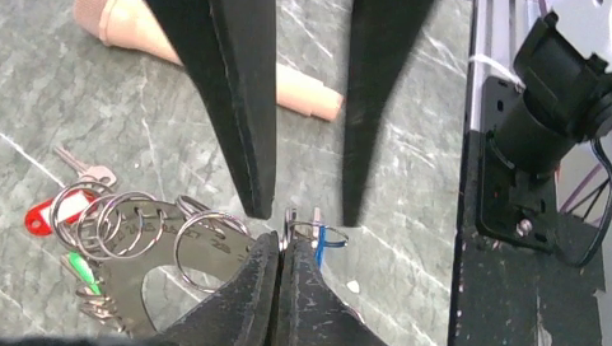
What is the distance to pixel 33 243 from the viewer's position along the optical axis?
353mm

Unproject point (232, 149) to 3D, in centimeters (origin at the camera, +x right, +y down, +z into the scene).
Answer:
(-1.5, -0.5, 11.5)

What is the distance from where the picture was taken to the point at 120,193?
0.389 meters

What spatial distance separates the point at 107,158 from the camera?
1.333 feet

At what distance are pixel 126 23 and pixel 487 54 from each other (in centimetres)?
37.7

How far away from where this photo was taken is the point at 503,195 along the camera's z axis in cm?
46.2

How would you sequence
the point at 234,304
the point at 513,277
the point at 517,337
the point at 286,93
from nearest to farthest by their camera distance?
the point at 234,304
the point at 517,337
the point at 513,277
the point at 286,93

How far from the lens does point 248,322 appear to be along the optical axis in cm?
8.7

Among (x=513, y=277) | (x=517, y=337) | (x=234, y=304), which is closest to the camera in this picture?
(x=234, y=304)

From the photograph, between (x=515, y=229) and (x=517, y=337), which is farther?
(x=515, y=229)

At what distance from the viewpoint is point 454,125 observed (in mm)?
520

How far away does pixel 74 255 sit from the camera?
0.345 meters

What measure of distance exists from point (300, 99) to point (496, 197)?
0.184 metres

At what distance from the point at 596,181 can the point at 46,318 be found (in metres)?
0.474

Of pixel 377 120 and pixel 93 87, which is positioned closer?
pixel 377 120

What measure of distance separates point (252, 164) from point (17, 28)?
1.424 ft

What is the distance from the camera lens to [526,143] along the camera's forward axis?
1.505ft

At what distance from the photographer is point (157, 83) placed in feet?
1.519

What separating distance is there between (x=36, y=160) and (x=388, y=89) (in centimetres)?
35.8

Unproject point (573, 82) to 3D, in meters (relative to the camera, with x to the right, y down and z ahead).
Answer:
(0.190, -0.065, 0.389)

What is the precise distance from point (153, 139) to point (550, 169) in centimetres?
33.4

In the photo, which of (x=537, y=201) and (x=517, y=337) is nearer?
(x=517, y=337)

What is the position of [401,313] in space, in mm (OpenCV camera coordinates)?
(67, 99, 384)
